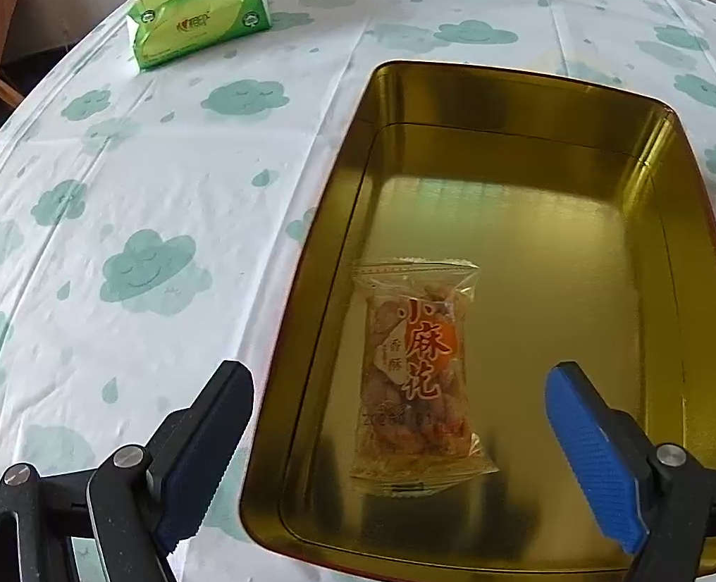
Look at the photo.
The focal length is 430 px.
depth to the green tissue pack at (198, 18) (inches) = 12.2
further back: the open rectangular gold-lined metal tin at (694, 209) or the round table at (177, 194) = round table
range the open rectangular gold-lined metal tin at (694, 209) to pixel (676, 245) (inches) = 1.0
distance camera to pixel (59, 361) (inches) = 8.3
